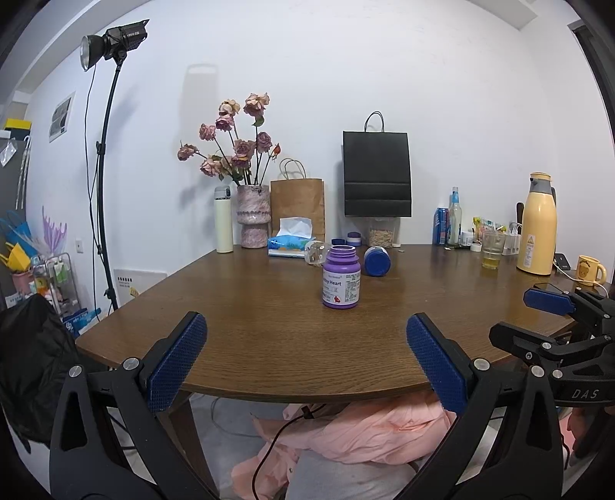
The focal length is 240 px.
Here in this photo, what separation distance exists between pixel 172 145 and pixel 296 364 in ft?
3.617

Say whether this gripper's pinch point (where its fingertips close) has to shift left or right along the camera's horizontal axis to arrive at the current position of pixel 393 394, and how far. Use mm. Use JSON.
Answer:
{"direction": "right", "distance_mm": 91}

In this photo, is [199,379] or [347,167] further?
[347,167]

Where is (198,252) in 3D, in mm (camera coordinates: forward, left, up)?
(1020, 499, -34)

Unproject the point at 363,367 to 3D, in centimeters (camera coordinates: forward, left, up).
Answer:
(23.6, -6.4, -13.8)

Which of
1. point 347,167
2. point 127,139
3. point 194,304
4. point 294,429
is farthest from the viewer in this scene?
point 127,139

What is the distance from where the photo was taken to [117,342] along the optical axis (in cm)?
23.7

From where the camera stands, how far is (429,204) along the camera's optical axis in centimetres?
95.1

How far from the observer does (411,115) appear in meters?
0.869

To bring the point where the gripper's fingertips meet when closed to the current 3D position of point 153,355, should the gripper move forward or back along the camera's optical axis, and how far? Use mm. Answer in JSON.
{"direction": "back", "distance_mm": 64}

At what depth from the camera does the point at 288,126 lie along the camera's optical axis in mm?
902

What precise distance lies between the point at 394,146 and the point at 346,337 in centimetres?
73.8

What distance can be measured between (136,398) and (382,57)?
4.170 ft

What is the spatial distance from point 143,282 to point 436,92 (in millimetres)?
1786

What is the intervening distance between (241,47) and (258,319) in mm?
1200

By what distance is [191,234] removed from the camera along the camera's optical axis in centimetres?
100.4

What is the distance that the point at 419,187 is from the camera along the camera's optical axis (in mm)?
937

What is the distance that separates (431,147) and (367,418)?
1053 mm

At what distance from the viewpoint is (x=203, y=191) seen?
966 mm

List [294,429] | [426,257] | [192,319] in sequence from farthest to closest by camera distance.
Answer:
[426,257], [294,429], [192,319]

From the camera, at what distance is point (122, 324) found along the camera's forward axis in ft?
0.944

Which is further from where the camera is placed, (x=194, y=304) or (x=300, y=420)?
(x=194, y=304)

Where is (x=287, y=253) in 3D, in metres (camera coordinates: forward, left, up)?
(0.741, 0.061, -0.024)

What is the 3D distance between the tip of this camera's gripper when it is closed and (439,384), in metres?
0.082

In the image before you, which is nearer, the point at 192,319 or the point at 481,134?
the point at 192,319

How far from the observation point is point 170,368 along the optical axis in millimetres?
68

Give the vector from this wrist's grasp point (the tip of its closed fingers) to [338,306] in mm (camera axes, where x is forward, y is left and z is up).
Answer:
(252, -53, -67)
